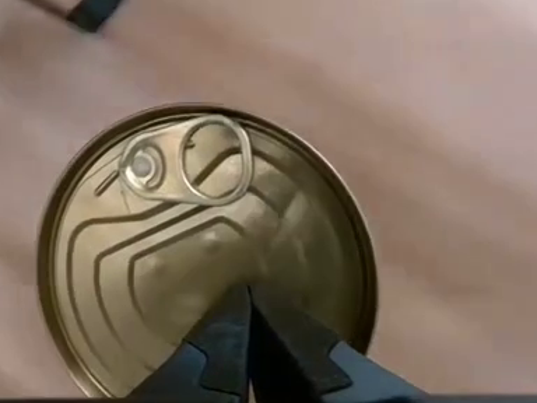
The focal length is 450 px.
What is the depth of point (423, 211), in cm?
12.6
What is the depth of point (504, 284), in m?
0.123
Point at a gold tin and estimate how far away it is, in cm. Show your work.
Pixel: (203, 204)
Edges: (37, 270), (358, 210)
Apparent size = √((358 - 37)² + (270 - 210)²) = 327 px
True size ≈ 9.0 cm
Depth = focal length × true size / apparent size = 450 × 9.0 / 327 = 12.4 cm
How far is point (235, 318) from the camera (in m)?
0.085
